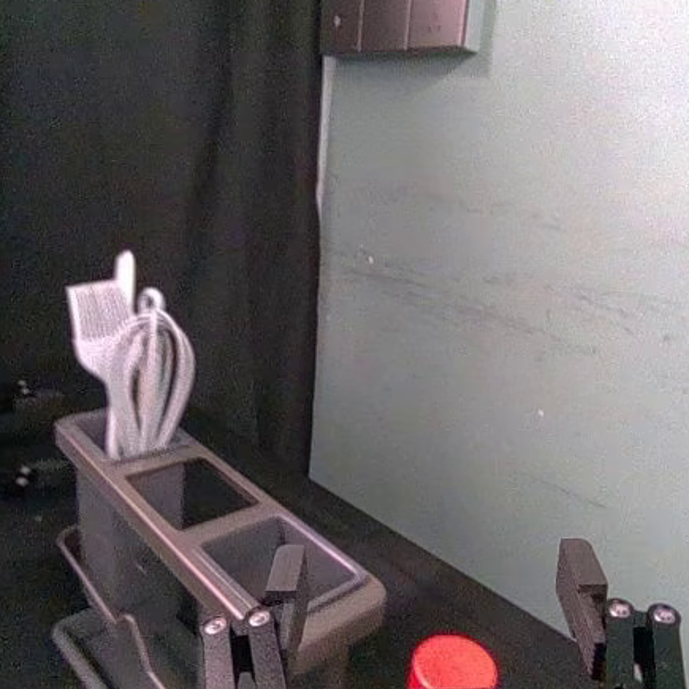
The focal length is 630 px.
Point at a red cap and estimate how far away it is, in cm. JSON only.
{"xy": [449, 662], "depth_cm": 21.2}
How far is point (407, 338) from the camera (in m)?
0.940
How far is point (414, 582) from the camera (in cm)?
52.3
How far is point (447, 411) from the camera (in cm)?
90.9
